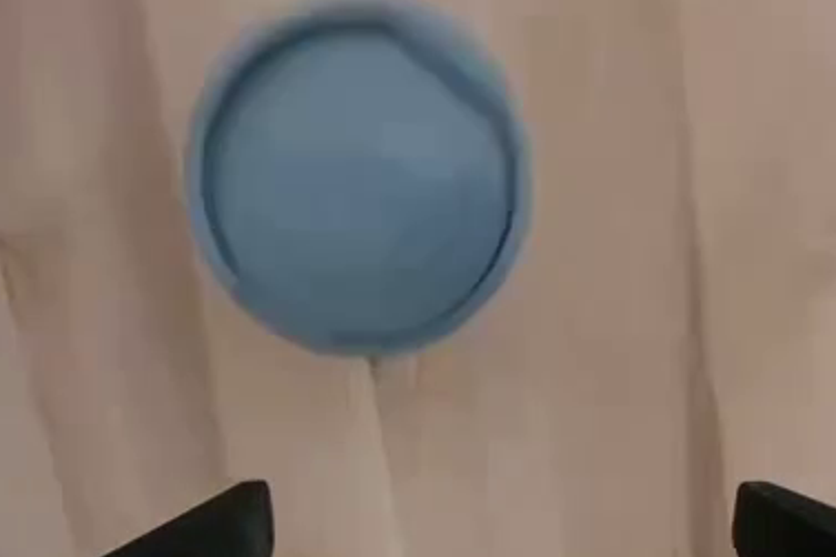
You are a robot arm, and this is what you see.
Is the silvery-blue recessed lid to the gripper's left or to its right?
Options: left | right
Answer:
left
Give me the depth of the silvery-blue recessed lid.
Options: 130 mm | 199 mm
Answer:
130 mm
